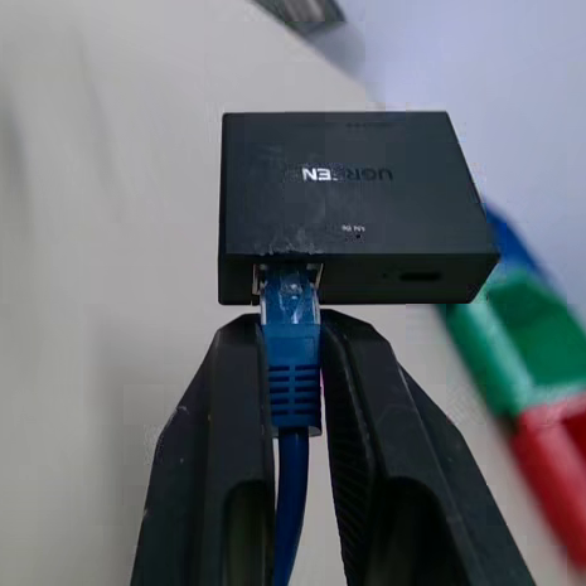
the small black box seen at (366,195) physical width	5.3 centimeters
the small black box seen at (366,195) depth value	10.0 centimeters
